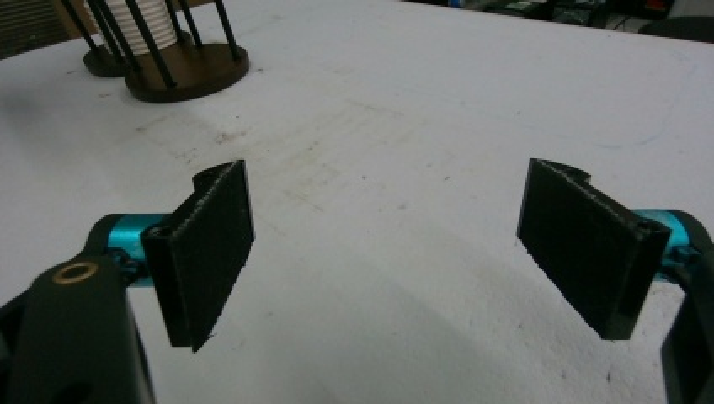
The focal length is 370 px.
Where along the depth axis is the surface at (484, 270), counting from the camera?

Approximately 14.9 cm.

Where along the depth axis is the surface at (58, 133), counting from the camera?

Approximately 27.1 cm.

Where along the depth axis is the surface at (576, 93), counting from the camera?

Approximately 25.4 cm.

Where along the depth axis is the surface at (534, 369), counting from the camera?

Approximately 11.9 cm.

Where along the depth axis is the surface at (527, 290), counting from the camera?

Approximately 14.1 cm.

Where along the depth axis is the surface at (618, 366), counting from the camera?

Approximately 11.7 cm.

